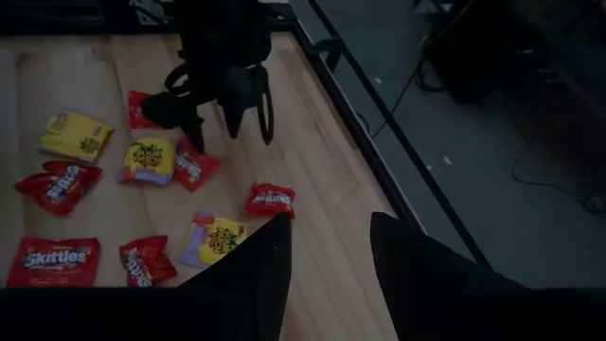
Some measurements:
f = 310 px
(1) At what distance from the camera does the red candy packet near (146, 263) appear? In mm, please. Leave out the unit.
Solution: 378
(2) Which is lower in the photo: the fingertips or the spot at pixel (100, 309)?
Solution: the spot at pixel (100, 309)
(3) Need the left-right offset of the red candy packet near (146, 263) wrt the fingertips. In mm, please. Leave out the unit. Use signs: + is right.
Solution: -208
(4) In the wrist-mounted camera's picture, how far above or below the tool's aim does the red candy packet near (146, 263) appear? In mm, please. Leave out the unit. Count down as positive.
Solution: 183
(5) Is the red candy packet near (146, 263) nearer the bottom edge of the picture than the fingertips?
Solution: yes
